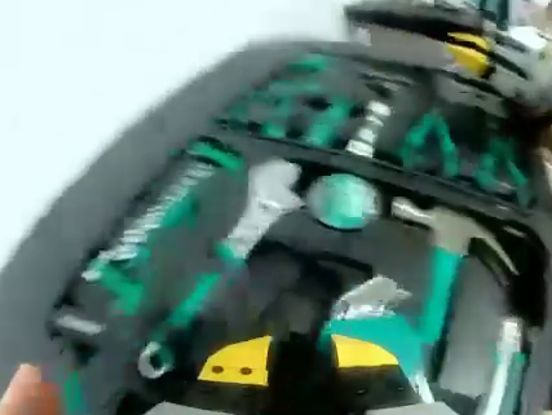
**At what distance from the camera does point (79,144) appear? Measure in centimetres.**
39.8 centimetres from the camera.

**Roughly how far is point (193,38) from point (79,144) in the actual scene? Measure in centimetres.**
The distance is about 34.2 centimetres.

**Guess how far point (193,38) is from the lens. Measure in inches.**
I'd estimate 20.6 inches.

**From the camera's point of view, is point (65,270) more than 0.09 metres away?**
Yes

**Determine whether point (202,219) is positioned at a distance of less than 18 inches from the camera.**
Yes

